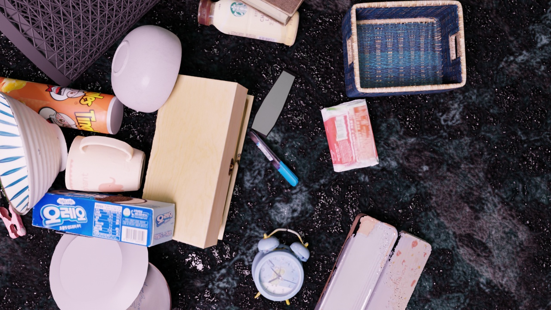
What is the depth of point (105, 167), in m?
0.571
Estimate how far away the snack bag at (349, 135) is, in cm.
67.9
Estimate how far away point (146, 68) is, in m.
0.566
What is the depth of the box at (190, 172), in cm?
64.4
